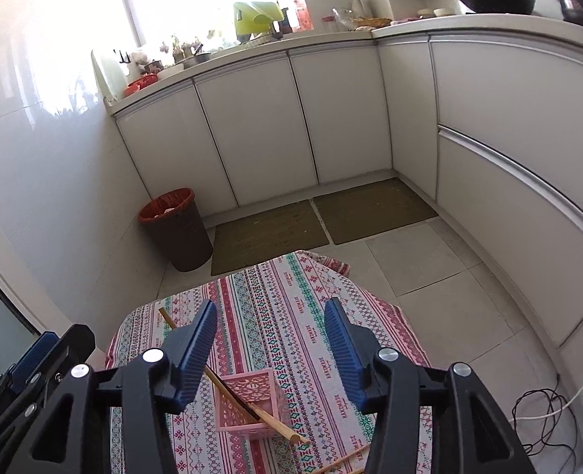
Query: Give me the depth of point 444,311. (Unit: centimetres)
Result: 65.6
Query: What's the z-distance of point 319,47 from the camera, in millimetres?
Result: 864
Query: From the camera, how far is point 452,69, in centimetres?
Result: 53.9
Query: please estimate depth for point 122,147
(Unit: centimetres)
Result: 93.3
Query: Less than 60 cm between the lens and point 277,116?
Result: no
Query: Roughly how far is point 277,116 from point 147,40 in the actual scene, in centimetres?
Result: 114.2
